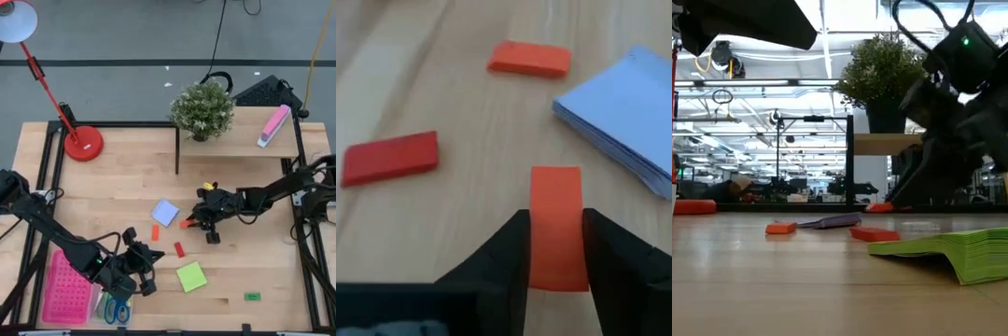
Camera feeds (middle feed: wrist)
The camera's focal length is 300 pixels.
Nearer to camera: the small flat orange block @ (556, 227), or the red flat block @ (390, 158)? small flat orange block
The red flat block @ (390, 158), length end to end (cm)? 4.7
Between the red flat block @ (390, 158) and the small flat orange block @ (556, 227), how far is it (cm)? 9.2
